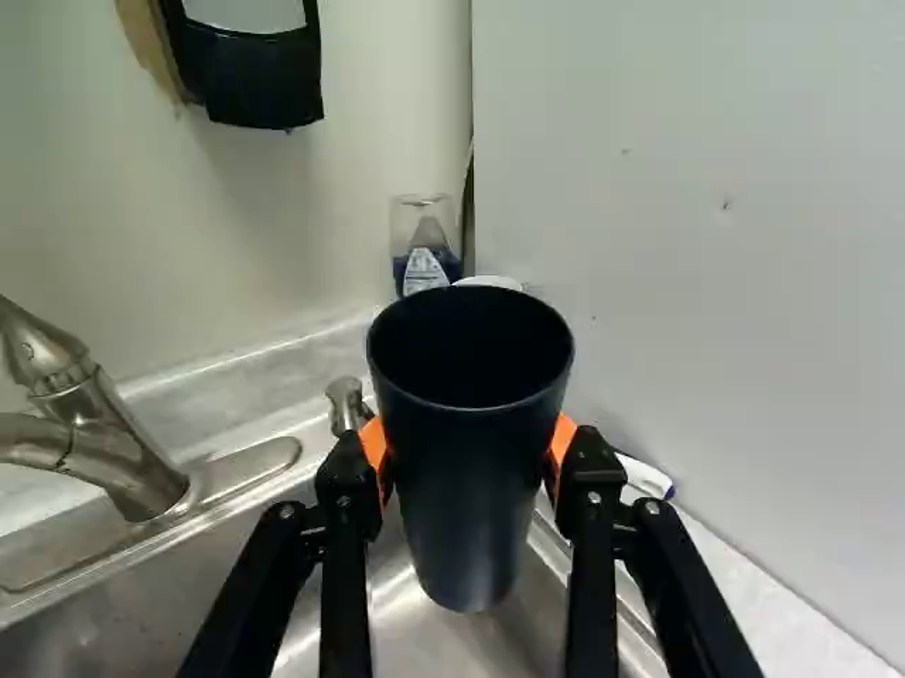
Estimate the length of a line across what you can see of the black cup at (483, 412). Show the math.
True span ≈ 13.2 cm
Opposite edges: (456, 287), (517, 566)
Span in pixels = sqrt((517 - 456)^2 + (566 - 287)^2) = 286 px
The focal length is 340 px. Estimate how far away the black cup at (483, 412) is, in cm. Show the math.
Depth = focal length * true span / span in pixels = 340 * 13.2 / 286 = 15.7 cm
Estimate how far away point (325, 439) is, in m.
0.40
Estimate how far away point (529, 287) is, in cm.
39.7
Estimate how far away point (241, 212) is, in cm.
35.0
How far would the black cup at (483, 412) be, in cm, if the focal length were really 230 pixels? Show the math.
Depth = focal length * true span / span in pixels = 230 * 13.2 / 286 = 10.6 cm
